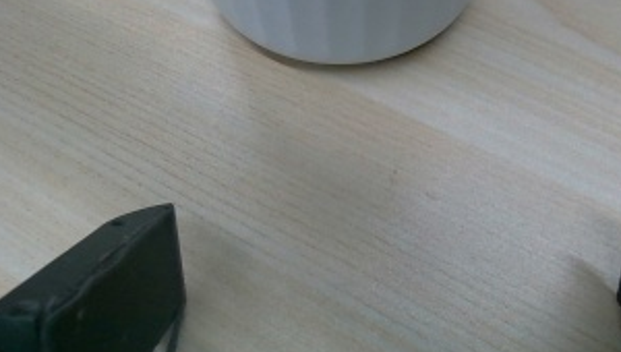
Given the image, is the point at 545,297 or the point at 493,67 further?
the point at 493,67

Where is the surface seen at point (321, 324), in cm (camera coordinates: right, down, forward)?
(0.3, 3.2, 9.7)

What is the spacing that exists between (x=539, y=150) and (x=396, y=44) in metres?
0.048

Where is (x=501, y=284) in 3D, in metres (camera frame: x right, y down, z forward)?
(0.044, 0.025, 0.097)

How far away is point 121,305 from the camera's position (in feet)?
0.223

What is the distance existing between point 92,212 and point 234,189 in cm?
3.5

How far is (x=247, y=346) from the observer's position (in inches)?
3.81

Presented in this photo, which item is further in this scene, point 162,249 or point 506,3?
point 506,3

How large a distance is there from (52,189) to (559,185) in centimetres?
12.9

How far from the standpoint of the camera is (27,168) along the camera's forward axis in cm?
12.5

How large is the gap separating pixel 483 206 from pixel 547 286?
0.024 meters

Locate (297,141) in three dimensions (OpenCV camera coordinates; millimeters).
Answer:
(-3, -9, 121)

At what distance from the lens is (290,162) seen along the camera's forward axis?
0.118 meters

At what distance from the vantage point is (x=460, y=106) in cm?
12.2

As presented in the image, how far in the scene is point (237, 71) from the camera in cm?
13.5

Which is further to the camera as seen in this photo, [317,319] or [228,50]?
[228,50]

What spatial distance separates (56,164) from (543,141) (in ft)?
0.421

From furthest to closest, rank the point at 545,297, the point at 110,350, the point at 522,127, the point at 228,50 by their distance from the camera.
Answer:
the point at 228,50 → the point at 522,127 → the point at 545,297 → the point at 110,350

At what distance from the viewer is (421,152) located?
11.6 cm

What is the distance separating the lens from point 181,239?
110 mm

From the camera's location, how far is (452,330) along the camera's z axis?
3.70 inches

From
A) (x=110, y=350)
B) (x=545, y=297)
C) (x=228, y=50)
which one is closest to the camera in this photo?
(x=110, y=350)

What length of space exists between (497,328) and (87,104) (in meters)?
0.122
